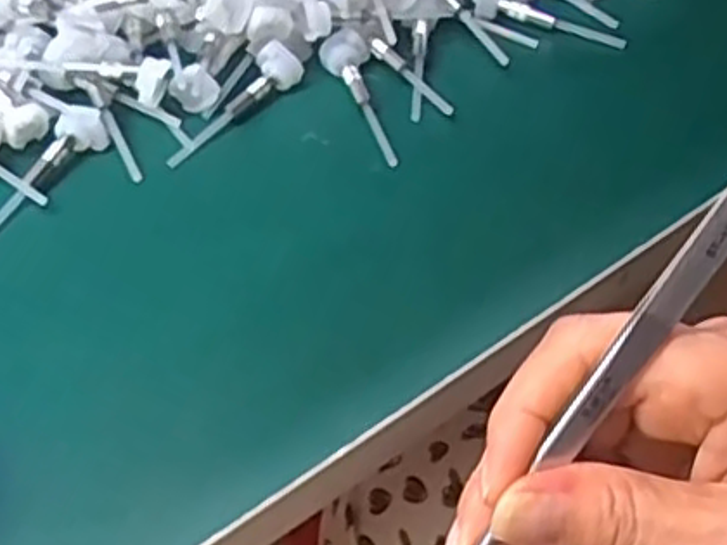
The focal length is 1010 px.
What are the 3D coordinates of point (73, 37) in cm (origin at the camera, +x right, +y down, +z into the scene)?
(-11.1, -9.1, 40.2)

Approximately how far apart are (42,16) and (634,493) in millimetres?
305

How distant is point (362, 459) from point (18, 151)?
0.194 meters

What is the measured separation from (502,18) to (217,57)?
12.0 centimetres

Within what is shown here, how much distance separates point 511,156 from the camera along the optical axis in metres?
0.380

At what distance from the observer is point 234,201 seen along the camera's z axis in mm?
377

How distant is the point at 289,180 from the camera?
380 millimetres

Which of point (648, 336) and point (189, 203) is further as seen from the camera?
point (189, 203)

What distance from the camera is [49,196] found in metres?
0.380

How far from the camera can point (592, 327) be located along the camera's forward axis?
0.237m

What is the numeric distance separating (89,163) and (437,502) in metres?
0.288

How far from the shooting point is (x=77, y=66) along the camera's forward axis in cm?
39.6

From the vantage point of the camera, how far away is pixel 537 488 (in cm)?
23.4

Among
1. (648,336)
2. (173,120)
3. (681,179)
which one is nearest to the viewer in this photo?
(648,336)

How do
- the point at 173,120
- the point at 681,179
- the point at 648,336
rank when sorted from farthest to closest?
the point at 173,120 → the point at 681,179 → the point at 648,336

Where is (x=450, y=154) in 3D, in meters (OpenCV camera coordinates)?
(0.033, -0.044, 0.380)

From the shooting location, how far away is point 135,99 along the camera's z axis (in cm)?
40.0

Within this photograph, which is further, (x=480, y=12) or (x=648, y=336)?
(x=480, y=12)

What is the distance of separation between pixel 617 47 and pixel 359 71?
10.8cm

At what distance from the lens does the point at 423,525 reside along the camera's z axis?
0.566m

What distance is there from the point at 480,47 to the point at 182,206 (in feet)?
0.447

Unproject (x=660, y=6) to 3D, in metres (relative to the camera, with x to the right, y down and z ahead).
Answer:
(0.129, -0.116, 0.434)

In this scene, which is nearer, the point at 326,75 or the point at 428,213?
the point at 428,213
